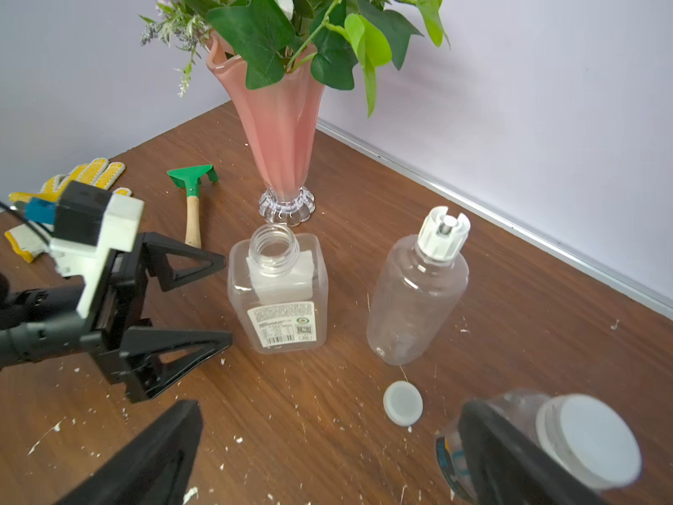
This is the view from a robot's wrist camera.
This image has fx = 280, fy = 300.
> Is 'go right' good advice for getting the gripper to the vase, judging by the camera view?
No.
> If this photo were rotated 180 degrees, which would then sit nearer the bottom edge, the slim bottle seen at (x=422, y=283) or the vase?
The vase.
> If this image were a map with north pointing up, which of the slim bottle seen at (x=422, y=283) or the vase would lie further north?
The vase.
> If the arm swaps the places of the slim bottle seen at (x=422, y=283) and the vase, which way does the vase travel in the image, right or left?
Right.
> If the camera faces along -z, as in OpenGL, which would have the larger z coordinate, the vase or the white cap seen at (x=587, y=439)?
The white cap.
> If a visual-servo error is the white cap seen at (x=587, y=439)'s pixel position minus the slim bottle seen at (x=422, y=283)'s, does the x part of that error point left or right?
Right.
